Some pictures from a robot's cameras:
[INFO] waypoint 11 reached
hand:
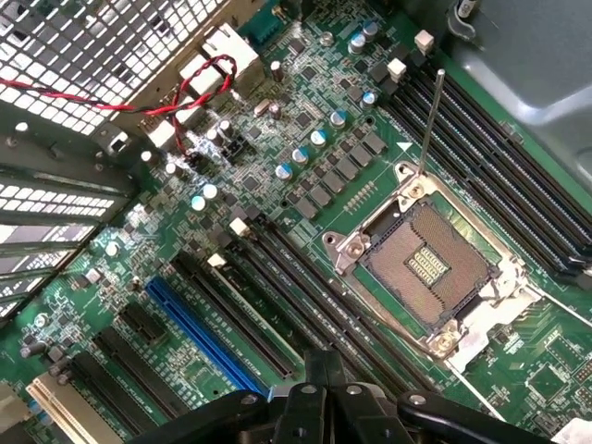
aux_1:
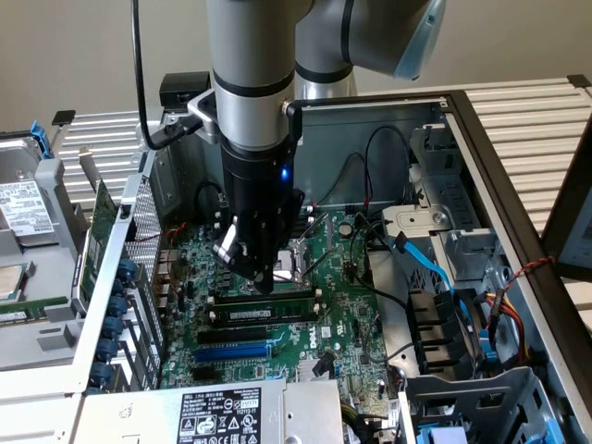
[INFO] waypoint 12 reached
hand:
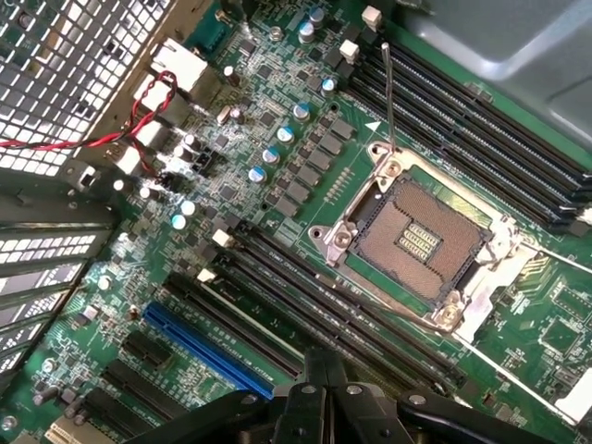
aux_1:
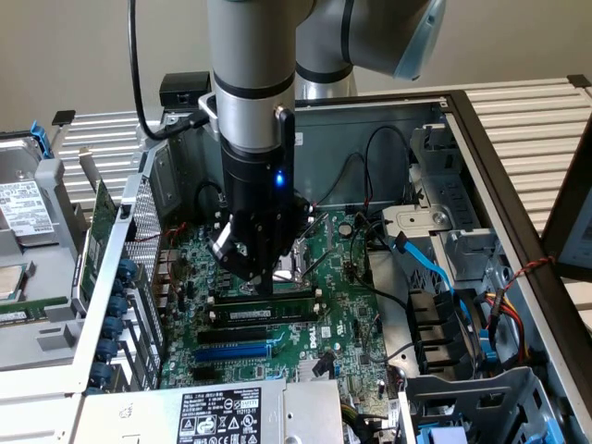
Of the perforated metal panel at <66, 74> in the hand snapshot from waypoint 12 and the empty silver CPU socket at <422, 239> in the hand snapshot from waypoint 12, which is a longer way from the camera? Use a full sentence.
Out of the perforated metal panel at <66, 74> in the hand snapshot from waypoint 12 and the empty silver CPU socket at <422, 239> in the hand snapshot from waypoint 12, the one further from the camera is the empty silver CPU socket.

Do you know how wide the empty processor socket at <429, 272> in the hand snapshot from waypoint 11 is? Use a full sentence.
To fit around the empty processor socket at <429, 272> in the hand snapshot from waypoint 11, the fingers should spread 5.8 cm.

